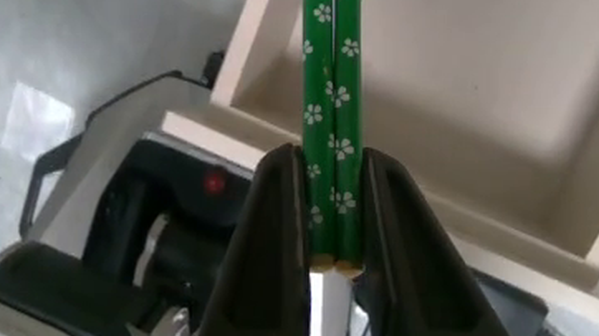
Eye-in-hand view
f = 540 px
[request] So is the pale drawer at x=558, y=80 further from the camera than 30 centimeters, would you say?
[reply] Yes
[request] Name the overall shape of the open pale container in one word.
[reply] Rectangular
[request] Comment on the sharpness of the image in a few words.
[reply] Somewhat soft and slightly blurry.
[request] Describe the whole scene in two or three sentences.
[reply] A dark gripper holds a pair of slim green sticks, resembling chopsticks, decorated with a white clover-like pattern. Behind them is an open, pale container that looks like an empty drawer or tray. Black equipment and a shiny grey surface that looks like a floor are visible on the left.
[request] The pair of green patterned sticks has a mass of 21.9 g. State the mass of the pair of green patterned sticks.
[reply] The pair of green patterned sticks has a mass of 21.9 g.
